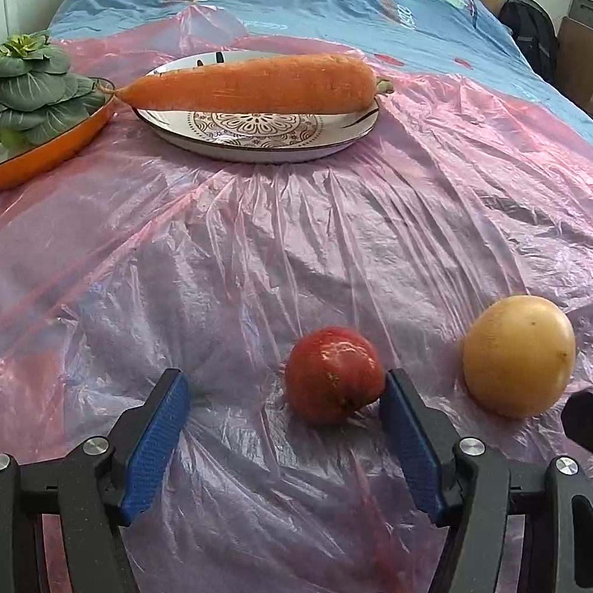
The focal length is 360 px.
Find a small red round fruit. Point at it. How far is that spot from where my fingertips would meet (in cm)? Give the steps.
Where the fingertips would meet: at (280, 376), depth ≈ 13.1 cm
Small red round fruit: at (334, 373), depth ≈ 10.3 cm
Forward = object depth − fingertip depth = 10.3 − 13.1 = -2.8 cm
Right of the fingertips ≈ 1.6 cm
Down from the fingertips ≈ -0.8 cm
Total distance = √(forward² + right² + down²) = √((-2.8)² + 1.6² + (-0.8)²) = 3.3 cm
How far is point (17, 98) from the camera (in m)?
0.17
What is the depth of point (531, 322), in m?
0.11
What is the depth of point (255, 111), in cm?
22.5
